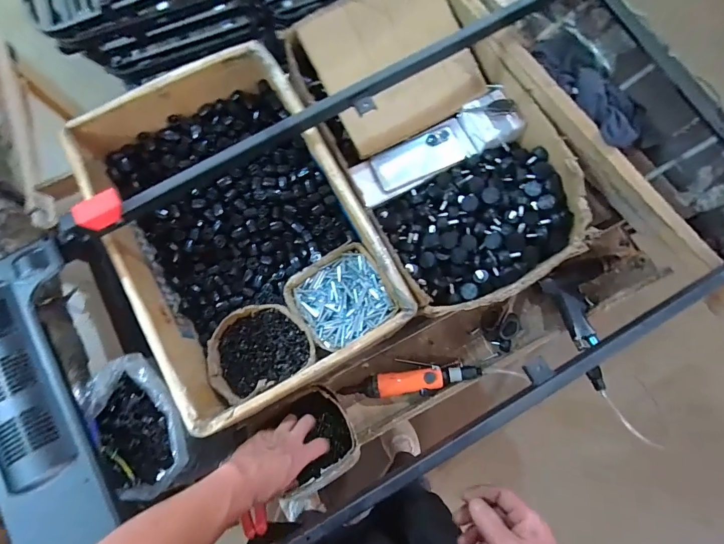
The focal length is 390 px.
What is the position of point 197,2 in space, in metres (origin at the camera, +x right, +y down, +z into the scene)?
(-0.471, -0.769, 1.102)

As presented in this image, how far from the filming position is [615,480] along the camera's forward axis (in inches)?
50.34

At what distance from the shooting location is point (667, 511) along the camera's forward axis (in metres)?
1.147

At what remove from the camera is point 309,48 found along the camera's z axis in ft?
2.181

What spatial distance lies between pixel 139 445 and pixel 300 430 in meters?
0.219

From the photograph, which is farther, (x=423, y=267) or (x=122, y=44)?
(x=122, y=44)

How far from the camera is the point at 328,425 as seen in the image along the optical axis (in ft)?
2.155

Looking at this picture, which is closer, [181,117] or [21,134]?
[181,117]

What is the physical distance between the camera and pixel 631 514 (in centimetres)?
122.7

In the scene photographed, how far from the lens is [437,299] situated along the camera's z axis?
25.15 inches

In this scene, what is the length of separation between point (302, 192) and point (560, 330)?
1.739 ft

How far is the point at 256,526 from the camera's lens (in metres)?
0.616

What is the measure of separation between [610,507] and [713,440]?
468 millimetres

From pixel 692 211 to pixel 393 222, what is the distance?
18.29 inches

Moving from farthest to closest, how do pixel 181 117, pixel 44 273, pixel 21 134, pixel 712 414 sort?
pixel 712 414
pixel 21 134
pixel 181 117
pixel 44 273

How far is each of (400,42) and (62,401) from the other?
761mm

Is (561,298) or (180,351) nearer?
(180,351)

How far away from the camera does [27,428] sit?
1.463 ft

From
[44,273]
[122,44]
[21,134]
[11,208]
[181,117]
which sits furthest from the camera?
[122,44]

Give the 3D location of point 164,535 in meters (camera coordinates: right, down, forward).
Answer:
(-0.177, 0.236, 0.346)

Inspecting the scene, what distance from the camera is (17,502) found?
0.441 metres

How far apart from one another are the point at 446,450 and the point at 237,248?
0.479 m

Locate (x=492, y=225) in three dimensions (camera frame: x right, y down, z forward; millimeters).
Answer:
(218, -78, 645)
